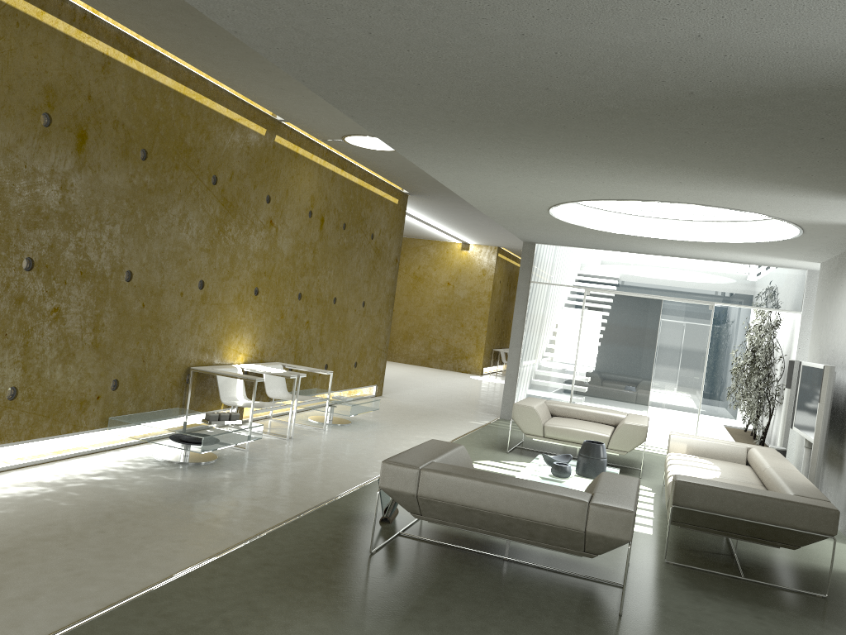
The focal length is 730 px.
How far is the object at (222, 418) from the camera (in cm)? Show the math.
Edge pixels: (202, 420), (241, 417)
Physical size ≈ 33.8 cm
Size in the image = √((241 − 202)² + (420 − 417)²) = 39 px
Depth = focal length × physical size ÷ size in the image = 730 × 33.8 ÷ 39 = 632.7 cm
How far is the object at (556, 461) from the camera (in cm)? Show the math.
Edge pixels: (543, 457), (572, 458)
Physical size ≈ 27.0 cm
Size in the image = √((572 − 543)² + (458 − 457)²) = 29 px
Depth = focal length × physical size ÷ size in the image = 730 × 27.0 ÷ 29 = 679.7 cm
